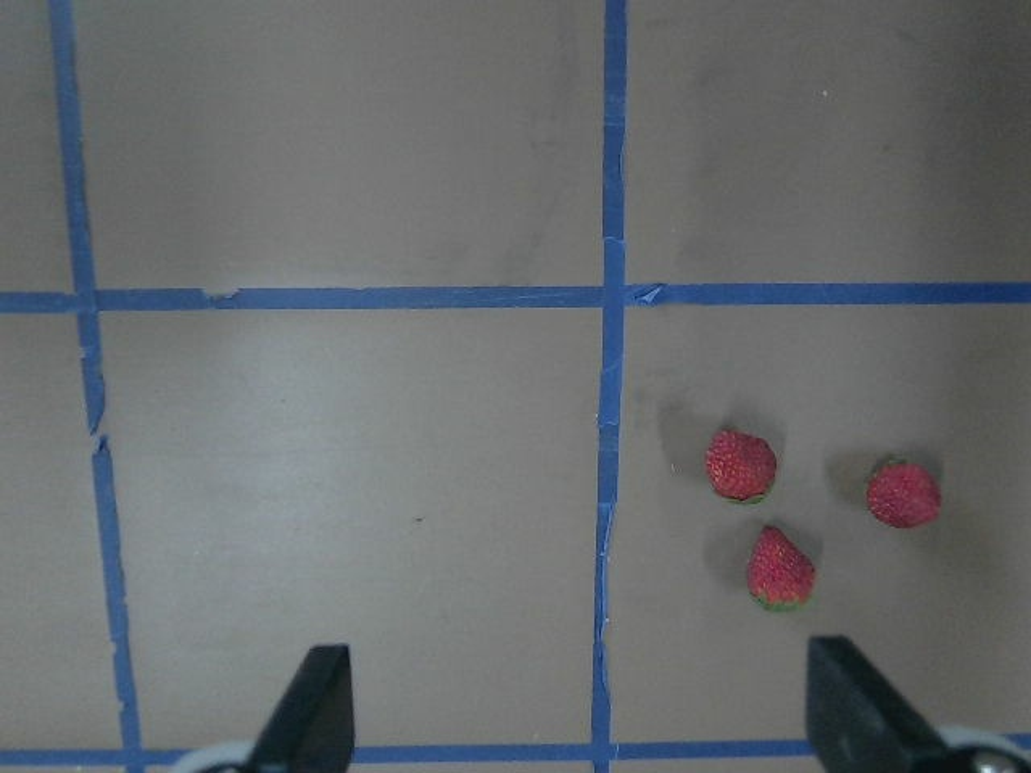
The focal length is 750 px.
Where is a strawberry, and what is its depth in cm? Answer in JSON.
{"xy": [782, 572], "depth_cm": 35.1}
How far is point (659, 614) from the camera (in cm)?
38.0
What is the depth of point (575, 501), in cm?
36.7
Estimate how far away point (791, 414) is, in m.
0.36
